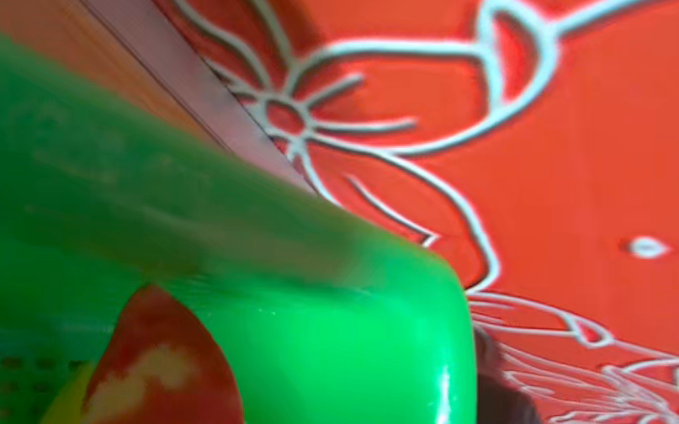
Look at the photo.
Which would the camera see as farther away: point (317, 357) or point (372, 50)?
It's point (372, 50).

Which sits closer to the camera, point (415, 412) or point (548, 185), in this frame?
Point (415, 412) is closer.

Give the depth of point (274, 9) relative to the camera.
Estimated at 20.2cm.

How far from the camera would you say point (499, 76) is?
About 21.4cm from the camera.

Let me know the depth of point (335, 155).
Point (335, 155) sits about 28.4cm away.

